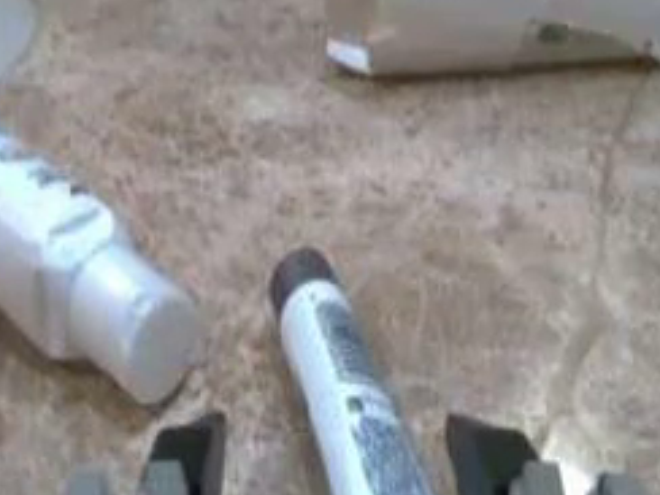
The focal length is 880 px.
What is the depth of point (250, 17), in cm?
43.4
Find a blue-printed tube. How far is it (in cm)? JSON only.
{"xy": [36, 244], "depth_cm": 26.4}
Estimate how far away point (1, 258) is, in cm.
27.2
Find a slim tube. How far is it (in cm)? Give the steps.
Location: (350, 404)
Opposite edges: (310, 426), (390, 395)
Span in pixels = sqrt((390 - 310)**2 + (426 - 395)**2) = 86 px
Actual span ~ 2.2 cm
Distance = focal length * actual span / span in pixels = 880 * 2.2 / 86 = 22.5 cm
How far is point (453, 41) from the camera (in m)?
0.368
